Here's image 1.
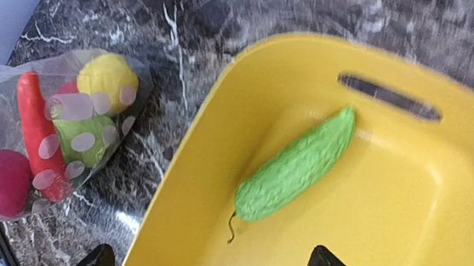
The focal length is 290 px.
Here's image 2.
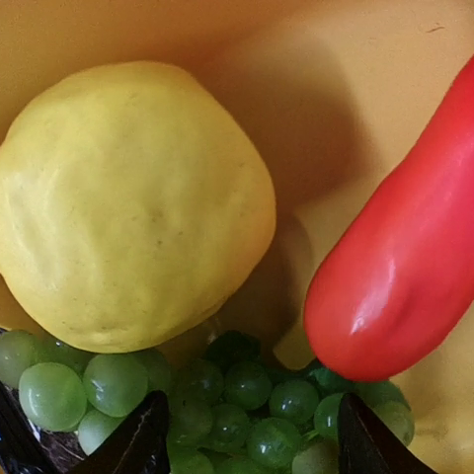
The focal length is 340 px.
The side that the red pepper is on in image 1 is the left.
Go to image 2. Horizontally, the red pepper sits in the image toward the right.
